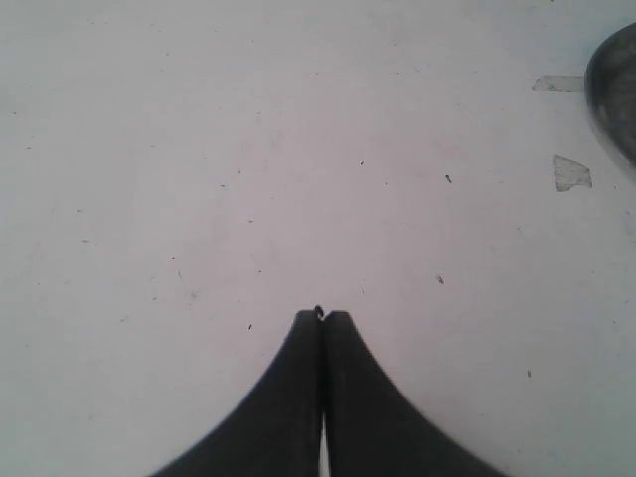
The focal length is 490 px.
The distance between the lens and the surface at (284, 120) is 14.8 in.
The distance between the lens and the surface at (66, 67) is 17.8 in.
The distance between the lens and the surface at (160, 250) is 12.0 in.
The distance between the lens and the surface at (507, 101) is 14.3 in.
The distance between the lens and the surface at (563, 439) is 8.7 in.
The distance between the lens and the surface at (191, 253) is 11.9 in.
